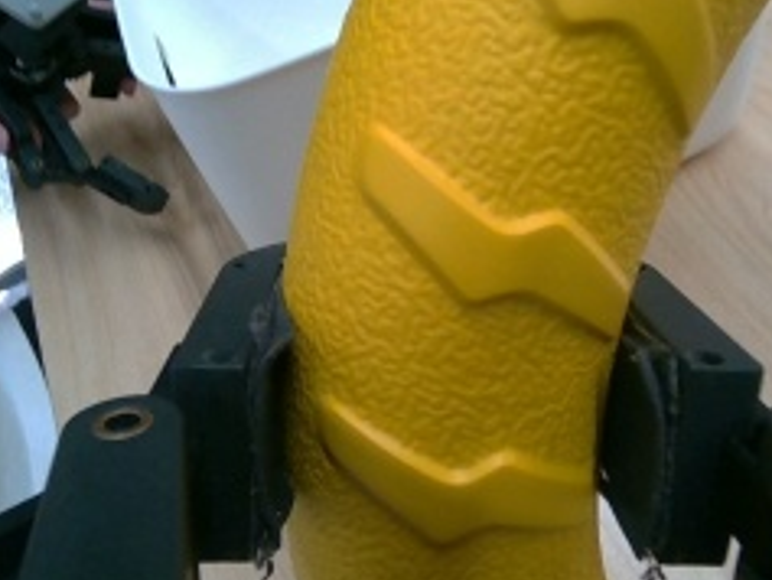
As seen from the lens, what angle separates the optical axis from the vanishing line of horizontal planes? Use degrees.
51
